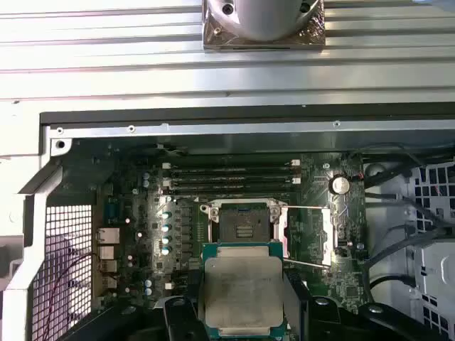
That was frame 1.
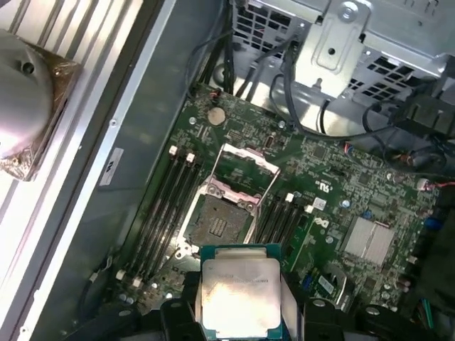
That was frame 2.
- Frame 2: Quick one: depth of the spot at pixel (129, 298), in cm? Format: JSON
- {"value_cm": 30.9}
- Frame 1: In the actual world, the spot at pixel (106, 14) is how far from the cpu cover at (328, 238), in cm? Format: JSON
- {"value_cm": 39.7}
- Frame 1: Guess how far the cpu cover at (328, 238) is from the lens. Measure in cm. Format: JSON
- {"value_cm": 28.6}
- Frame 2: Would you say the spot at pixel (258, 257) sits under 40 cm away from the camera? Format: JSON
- {"value": true}
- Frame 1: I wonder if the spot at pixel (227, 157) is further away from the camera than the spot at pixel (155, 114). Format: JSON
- {"value": true}
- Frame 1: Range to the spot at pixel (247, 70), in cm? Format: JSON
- {"value_cm": 37.0}
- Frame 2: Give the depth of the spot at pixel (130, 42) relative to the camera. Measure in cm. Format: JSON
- {"value_cm": 17.2}
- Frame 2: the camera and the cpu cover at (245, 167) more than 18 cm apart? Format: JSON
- {"value": true}
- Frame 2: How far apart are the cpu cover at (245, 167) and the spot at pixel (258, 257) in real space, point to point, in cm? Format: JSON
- {"value_cm": 16.7}
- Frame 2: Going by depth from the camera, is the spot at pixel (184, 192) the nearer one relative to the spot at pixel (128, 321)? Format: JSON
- {"value": false}
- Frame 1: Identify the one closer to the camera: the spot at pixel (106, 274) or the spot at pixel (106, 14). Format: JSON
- {"value": "spot at pixel (106, 274)"}
